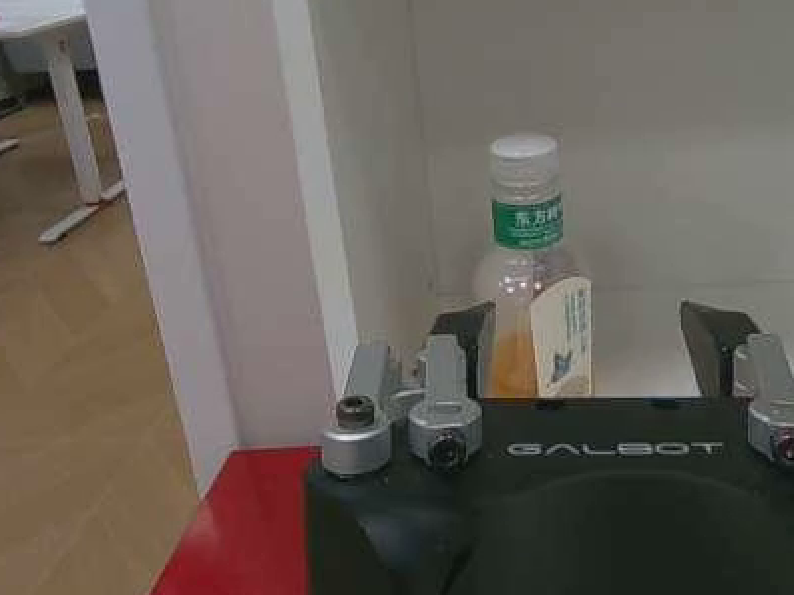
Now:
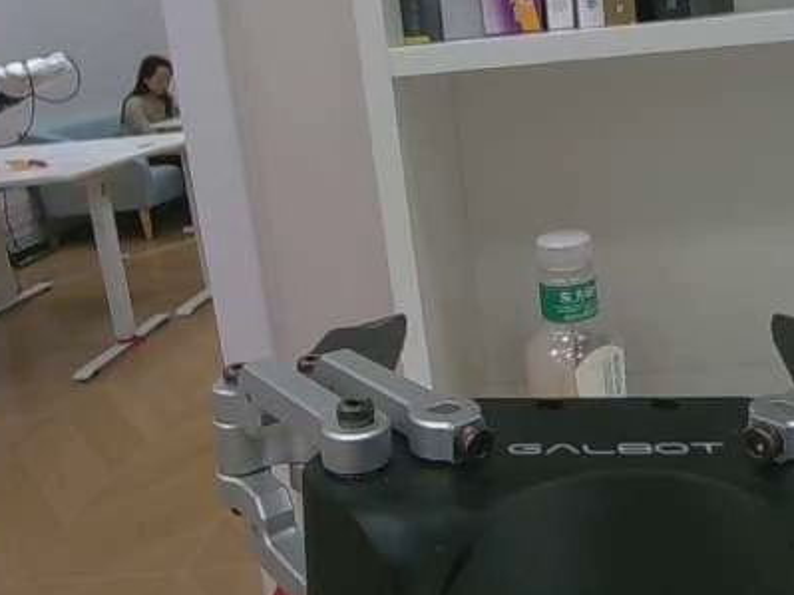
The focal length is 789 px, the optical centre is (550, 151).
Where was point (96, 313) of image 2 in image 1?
[65, 173]
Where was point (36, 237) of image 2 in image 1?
[3, 93]
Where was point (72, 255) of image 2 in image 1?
[40, 112]
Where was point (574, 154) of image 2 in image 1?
[547, 37]
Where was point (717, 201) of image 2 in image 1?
[713, 101]
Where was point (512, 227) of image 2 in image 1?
[472, 120]
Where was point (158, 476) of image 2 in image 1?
[123, 342]
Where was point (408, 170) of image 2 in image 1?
[325, 52]
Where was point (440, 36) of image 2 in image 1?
out of view
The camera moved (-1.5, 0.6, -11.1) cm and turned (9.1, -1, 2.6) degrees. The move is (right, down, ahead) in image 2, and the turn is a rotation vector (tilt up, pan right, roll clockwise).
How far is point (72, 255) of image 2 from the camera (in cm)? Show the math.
In image 1: (40, 112)
Lens distortion: small
With the camera's turn undone = (40, 112) rotated by (-9.1, 1, -2.6) degrees = (57, 260)
Shift in x = 57 - 72 = -15 px
Pixels from centre = 57 - 550 = -493 px
Depth = (focal length · move right - pixels from centre · move ahead) / shift = (789 · (-1.5) - (-493) · (-11.1)) / (-15) = (-1183.5 - 5472.3) / (-15) = -6655.8 / (-15) = 443.7 cm
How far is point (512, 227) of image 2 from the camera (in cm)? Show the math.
In image 1: (472, 120)
Lens distortion: small
With the camera's turn undone = (472, 120) rotated by (-9.1, 1, -2.6) degrees = (487, 249)
Shift in x = 487 - 512 = -25 px
Pixels from centre = 487 - 550 = -63 px
Depth = (focal length · move right - pixels from centre · move ahead) / shift = (789 · (-1.5) - (-63) · (-11.1)) / (-25) = (-1183.5 - 699.3) / (-25) = -1882.8 / (-25) = 75.3 cm
